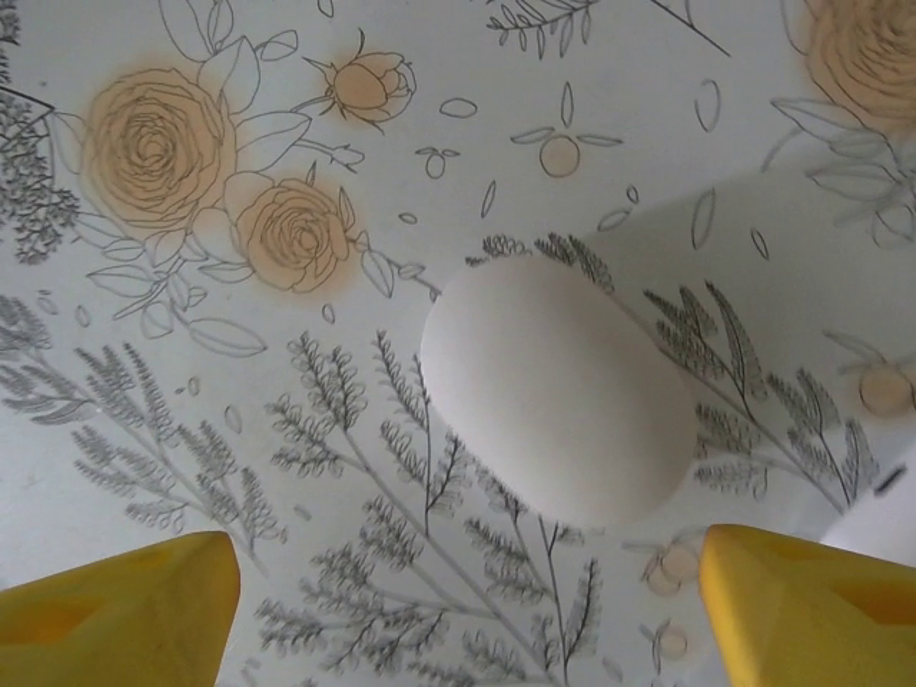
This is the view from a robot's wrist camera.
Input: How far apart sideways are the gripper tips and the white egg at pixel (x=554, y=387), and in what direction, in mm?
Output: Right: 16 mm
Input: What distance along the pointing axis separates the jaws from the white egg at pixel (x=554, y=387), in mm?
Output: 22 mm
